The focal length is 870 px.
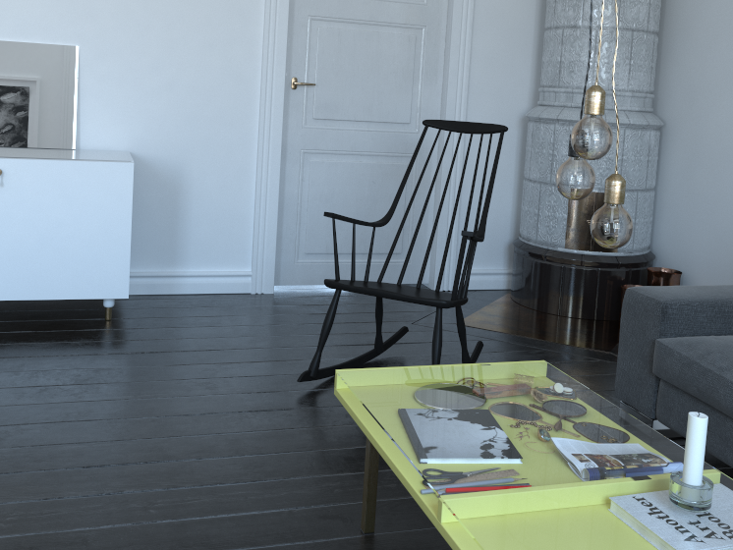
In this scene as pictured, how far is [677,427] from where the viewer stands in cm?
283

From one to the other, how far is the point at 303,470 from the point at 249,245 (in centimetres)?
217

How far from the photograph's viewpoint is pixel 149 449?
8.82 feet

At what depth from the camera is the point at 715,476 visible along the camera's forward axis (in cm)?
1046

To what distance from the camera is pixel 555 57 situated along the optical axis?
176 inches

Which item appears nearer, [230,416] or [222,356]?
[230,416]

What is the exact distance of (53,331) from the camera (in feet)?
12.4

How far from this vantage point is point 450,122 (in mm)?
3724

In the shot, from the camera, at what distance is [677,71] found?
4490 mm

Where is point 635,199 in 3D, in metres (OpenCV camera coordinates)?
(1.40, -0.39, 4.47)

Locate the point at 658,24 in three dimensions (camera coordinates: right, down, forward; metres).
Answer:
(1.55, -1.33, 4.45)

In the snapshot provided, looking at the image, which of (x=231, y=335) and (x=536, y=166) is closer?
(x=231, y=335)

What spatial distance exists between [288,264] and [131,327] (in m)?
1.09

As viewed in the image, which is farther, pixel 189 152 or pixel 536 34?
pixel 536 34

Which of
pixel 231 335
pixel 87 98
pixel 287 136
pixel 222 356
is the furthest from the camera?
pixel 287 136

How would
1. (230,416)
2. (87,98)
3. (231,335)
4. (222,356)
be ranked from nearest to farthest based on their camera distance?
(230,416)
(222,356)
(231,335)
(87,98)

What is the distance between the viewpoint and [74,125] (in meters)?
4.17

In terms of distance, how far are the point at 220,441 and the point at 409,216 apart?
7.88 feet

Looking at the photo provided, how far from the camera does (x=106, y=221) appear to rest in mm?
3818

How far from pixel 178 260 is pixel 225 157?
0.59 meters

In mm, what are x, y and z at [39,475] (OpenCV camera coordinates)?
(-898, 545, 2482)

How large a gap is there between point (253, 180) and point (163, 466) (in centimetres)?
221

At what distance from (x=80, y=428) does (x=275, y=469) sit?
2.21 ft
